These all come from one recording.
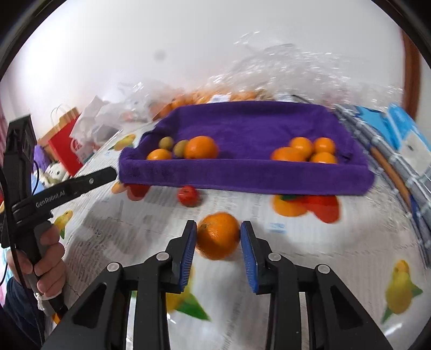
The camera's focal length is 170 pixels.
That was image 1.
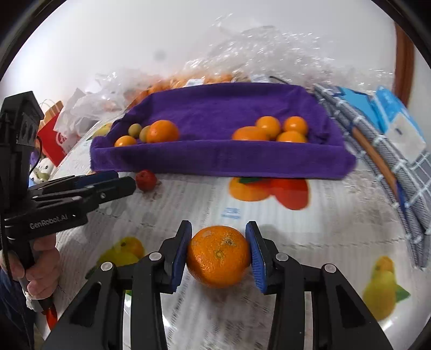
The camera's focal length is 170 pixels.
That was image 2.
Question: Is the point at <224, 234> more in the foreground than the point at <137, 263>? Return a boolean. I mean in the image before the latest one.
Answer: True

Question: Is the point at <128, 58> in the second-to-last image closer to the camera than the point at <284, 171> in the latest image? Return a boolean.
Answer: False

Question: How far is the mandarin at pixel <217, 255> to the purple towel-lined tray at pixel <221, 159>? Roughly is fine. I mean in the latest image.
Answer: 10 cm.

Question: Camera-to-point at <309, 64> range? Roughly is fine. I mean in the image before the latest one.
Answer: 30 cm.

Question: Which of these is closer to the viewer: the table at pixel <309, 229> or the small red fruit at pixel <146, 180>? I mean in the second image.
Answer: The table.

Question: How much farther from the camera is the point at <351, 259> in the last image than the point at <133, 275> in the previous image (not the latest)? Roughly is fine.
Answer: 3 cm.

